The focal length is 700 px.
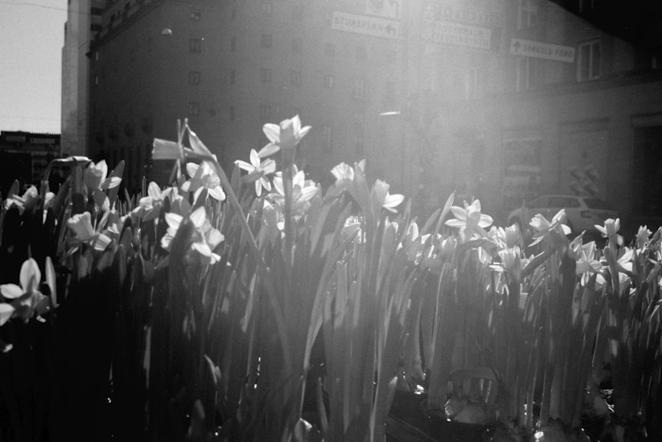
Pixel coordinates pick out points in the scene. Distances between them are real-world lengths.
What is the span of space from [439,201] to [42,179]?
19165 mm

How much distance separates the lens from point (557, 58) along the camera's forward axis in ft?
38.8

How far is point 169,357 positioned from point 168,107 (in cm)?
4104

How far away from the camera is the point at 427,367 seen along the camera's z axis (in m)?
1.45

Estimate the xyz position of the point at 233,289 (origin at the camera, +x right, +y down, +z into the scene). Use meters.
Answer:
(-0.13, 0.09, 0.94)

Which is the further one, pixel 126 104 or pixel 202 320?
pixel 126 104

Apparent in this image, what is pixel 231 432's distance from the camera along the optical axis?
0.87 m

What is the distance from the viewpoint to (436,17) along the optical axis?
10.2 metres

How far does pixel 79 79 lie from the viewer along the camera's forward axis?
5484 centimetres

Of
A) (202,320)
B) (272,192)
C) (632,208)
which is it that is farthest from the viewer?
(632,208)

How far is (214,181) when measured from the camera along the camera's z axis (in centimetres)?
109

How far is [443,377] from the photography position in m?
1.28

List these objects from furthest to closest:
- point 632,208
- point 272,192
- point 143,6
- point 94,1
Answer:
point 94,1
point 143,6
point 632,208
point 272,192

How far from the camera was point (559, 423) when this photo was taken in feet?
4.02

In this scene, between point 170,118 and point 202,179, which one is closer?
point 202,179

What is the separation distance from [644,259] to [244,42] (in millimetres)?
41192

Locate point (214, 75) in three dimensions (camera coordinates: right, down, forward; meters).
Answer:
(-6.79, -8.51, 40.66)

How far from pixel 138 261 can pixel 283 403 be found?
27 cm

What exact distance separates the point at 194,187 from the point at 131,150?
46256mm

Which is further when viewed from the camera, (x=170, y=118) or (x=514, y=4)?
(x=170, y=118)

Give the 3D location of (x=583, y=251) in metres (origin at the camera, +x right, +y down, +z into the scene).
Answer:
(0.47, 0.06, 1.29)

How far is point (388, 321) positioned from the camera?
1.05m

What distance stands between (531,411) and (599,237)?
17935 mm
